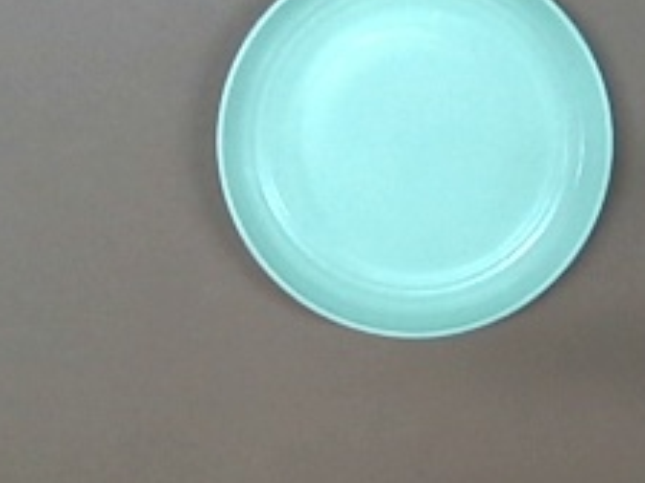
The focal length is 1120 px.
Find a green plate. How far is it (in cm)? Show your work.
Position in the image: (413, 142)
Endpoints: (217, 142), (614, 142)
Apparent span = 614 - 217 = 397 px
Actual span ≈ 20.1 cm
Distance = focal length · actual span / apparent span = 1120 · 20.1 / 397 = 56.7 cm
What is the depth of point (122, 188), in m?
0.60
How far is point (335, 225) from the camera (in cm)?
59.6
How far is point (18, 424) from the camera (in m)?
0.63
